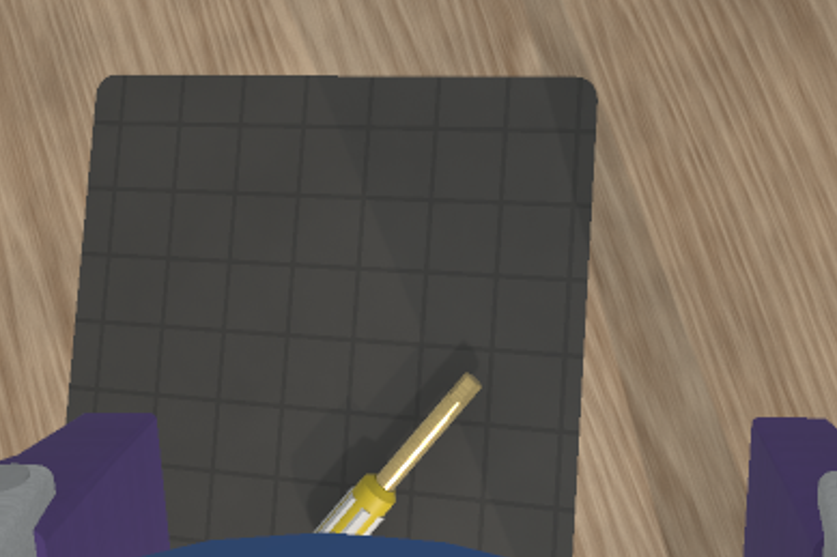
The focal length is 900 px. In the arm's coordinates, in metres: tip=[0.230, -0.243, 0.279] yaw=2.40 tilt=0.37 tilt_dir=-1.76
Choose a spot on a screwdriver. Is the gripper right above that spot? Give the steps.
Screwdriver: at (379, 487)
Spot straight below the gripper: (644, 371)
Offset right in the image ≈ -0.103 m
Offset up in the image ≈ -0.046 m
Image right, in the arm's axes = (cos(yaw), sin(yaw)) = (cos(2.40), sin(2.40)) = (-0.737, 0.675)
Image up, in the arm's axes = (-sin(yaw), cos(yaw)) = (-0.675, -0.737)
Move = offset right · image right + offset up · image up = -0.103 · (-0.737, 0.675) + (-0.046) · (-0.675, -0.737) = (0.107, -0.036) m
New position = tip + move = (0.230, -0.243) + (0.107, -0.036) = (0.337, -0.279) m
Length of the move = √(0.107² + (-0.036)²) = 0.113 m
Lined up (within 0.02 m)? 0.113 ≥ 0.02, so no
